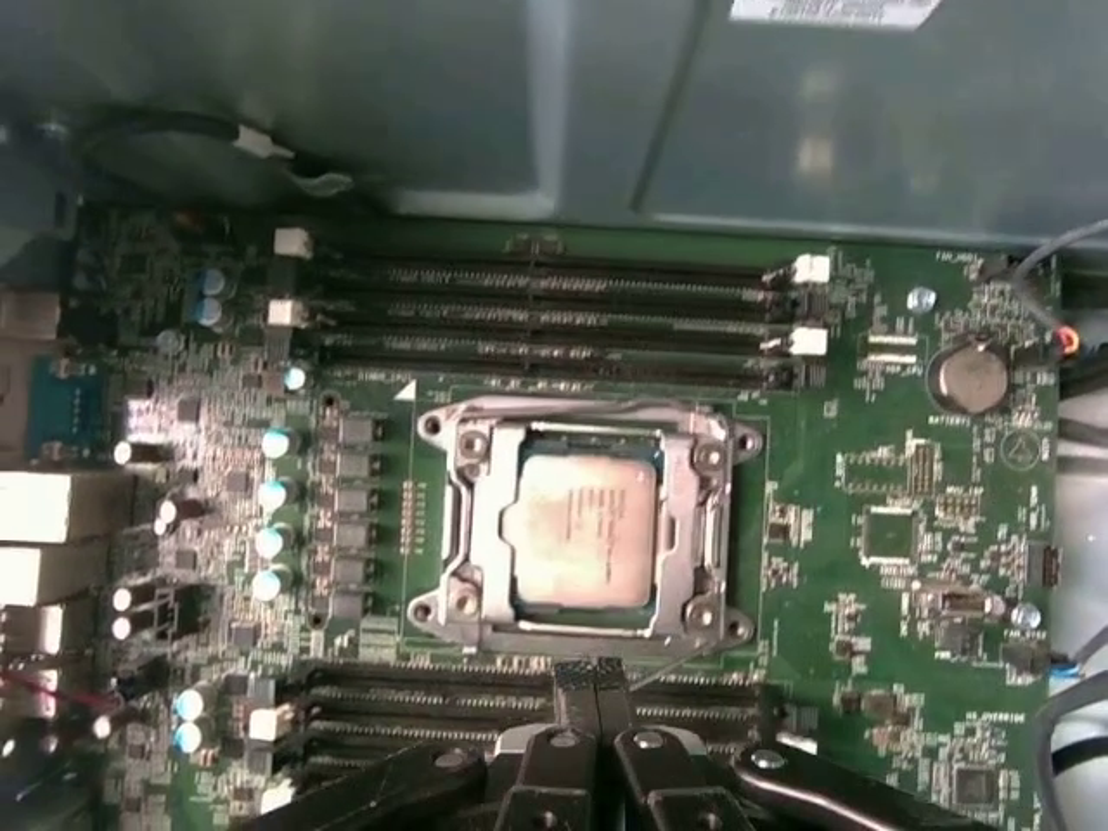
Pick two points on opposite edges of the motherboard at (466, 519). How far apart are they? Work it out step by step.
Physical span: about 27.9 cm
Edges: (132, 519), (1053, 521)
Apparent span = sqrt((1053 - 132)^2 + (521 - 519)^2) = 921 px
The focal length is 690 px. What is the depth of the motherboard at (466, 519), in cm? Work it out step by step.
Depth = focal length * physical span / apparent span = 690 * 27.9 / 921 = 20.9 cm
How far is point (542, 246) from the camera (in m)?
0.208
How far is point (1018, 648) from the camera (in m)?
0.205
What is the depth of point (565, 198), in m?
0.191
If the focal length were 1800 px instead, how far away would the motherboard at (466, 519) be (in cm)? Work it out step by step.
Depth = focal length * physical span / apparent span = 1800 * 27.9 / 921 = 54.5 cm
